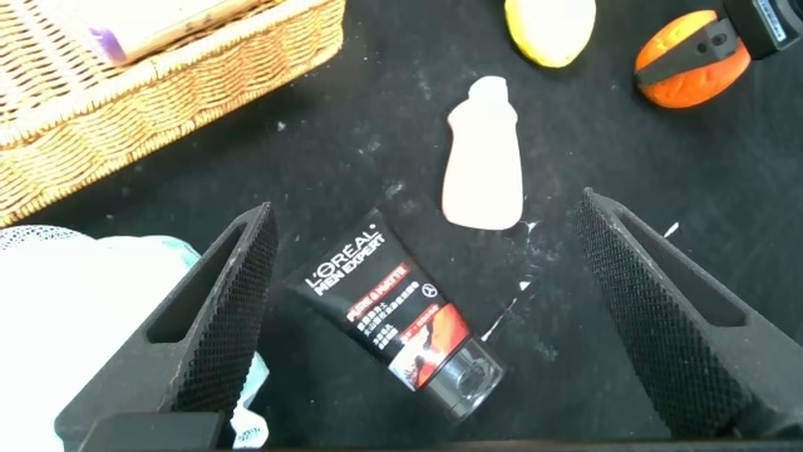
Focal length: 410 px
- In this image, is the pink bottle narrower than 9 centimetres?
- Yes.
- Give an estimate of the distance between the lemon at (550, 25) and the pink bottle at (486, 176). Use cm.
- approx 14.2 centimetres
- How far back from the lens is the lemon? Use cm.
- Roughly 31.1 centimetres.
